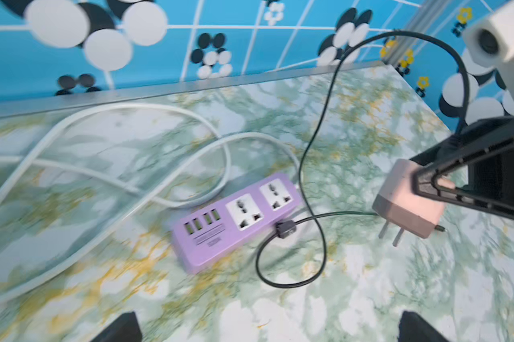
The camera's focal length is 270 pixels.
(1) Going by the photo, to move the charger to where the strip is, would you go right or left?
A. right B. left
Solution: B
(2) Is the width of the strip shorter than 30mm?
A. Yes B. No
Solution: B
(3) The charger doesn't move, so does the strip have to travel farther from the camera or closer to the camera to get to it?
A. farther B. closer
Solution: B
